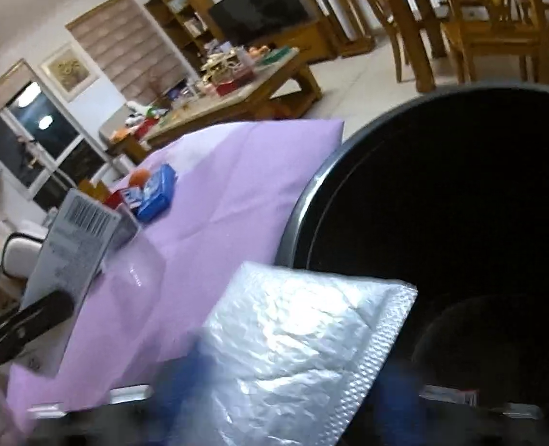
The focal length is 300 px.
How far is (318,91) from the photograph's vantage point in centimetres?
215.6

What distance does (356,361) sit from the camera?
0.236 ft

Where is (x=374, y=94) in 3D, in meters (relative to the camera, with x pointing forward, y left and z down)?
(1.852, -0.673, -0.907)

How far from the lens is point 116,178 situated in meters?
3.443

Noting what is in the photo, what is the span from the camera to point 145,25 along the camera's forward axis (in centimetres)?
338.1

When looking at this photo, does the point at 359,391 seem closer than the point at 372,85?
Yes

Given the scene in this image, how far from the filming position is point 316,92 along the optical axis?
215.0cm

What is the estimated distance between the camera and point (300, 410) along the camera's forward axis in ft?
0.216

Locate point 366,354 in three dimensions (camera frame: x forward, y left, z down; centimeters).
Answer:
(7.3, -2.5, 3.5)

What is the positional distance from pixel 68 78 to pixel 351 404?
424.2 centimetres

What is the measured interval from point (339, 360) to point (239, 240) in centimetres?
15.6

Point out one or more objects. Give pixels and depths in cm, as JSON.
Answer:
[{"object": "silver bubble mailer", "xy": [295, 375], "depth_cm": 7.2}]

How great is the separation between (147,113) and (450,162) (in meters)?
3.638

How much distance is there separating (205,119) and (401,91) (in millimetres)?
1301

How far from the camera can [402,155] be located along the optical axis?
212mm

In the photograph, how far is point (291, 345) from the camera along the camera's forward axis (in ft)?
0.259

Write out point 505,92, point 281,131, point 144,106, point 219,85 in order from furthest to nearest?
point 144,106
point 219,85
point 281,131
point 505,92

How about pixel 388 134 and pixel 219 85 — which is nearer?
pixel 388 134
